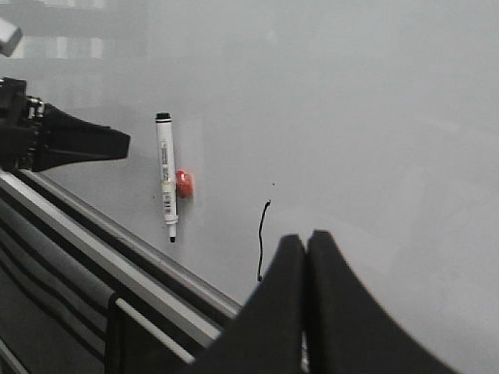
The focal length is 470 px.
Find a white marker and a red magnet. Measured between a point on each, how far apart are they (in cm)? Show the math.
White marker: at (163, 120), depth ~ 48.7 cm
Red magnet: at (183, 178), depth ~ 49.5 cm
Gap across the image ~ 6.3 cm
Depth gap = 49.5 - 48.7 = 0.8 cm
Straight-line distance = sqrt(gap across the image**2 + depth gap**2) = sqrt(6.3**2 + 0.8**2) = 6.4 cm
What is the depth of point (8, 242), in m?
0.813
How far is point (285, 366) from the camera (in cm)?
6.3
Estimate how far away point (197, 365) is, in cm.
6.4
